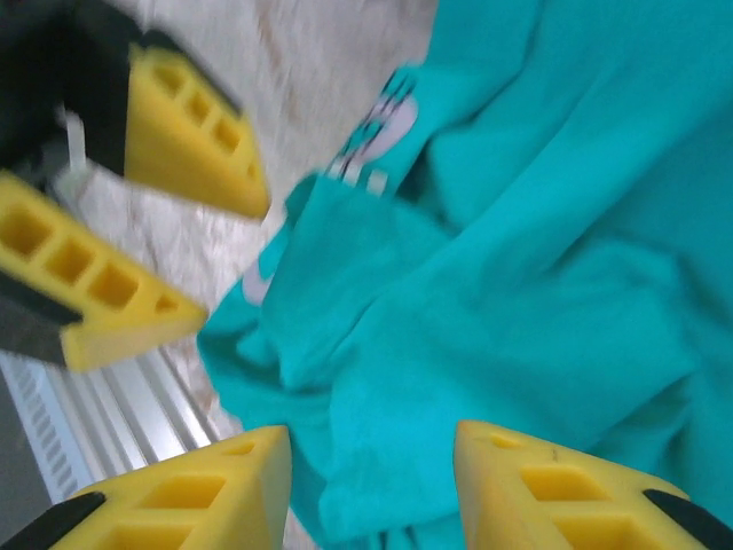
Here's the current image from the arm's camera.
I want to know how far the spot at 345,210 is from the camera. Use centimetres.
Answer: Around 18.8 centimetres.
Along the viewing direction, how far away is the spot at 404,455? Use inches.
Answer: Around 7.2 inches.
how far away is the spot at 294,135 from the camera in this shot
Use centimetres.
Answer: Around 28.3 centimetres.
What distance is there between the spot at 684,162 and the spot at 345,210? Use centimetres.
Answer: Around 14.4 centimetres.
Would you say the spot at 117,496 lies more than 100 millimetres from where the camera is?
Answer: Nope.
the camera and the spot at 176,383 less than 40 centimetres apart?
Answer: Yep.
